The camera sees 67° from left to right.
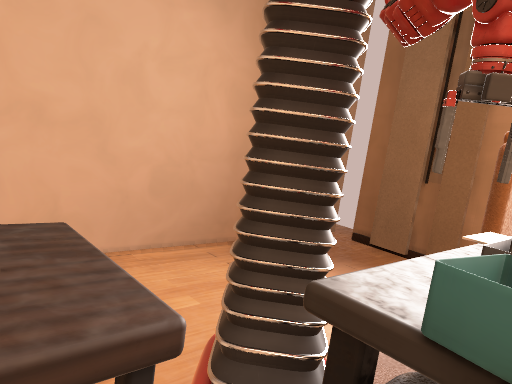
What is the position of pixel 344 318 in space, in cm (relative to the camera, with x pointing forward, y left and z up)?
(52.5, -12.0, -17.2)

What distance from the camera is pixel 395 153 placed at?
3.920 meters

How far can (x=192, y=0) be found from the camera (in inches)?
112.76

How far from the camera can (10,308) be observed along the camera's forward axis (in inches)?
15.51

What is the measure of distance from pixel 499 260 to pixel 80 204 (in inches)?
101.44

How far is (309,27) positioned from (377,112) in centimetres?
331.5

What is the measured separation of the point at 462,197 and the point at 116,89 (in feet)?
9.864

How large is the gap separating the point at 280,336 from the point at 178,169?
84.07 inches

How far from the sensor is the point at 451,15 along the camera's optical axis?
66.1cm

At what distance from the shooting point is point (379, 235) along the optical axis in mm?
4035

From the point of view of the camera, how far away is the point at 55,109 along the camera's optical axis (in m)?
2.393

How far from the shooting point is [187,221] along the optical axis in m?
3.220

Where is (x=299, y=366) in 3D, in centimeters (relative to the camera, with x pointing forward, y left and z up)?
(109.5, -12.3, -49.5)

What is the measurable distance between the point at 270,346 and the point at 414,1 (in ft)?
3.029

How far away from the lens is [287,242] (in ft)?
3.866

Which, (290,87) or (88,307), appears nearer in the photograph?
(88,307)

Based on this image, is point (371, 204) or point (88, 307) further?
point (371, 204)

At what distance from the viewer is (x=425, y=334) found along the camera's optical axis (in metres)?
0.442

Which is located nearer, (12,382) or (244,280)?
(12,382)

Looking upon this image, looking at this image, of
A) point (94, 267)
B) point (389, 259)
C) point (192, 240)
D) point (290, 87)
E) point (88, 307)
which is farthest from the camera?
point (389, 259)

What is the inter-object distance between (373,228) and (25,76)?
334.5 centimetres

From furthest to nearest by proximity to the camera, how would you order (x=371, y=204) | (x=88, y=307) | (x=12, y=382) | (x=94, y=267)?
1. (x=371, y=204)
2. (x=94, y=267)
3. (x=88, y=307)
4. (x=12, y=382)

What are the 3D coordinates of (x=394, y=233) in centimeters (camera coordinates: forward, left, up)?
(391.4, -140.4, -42.1)
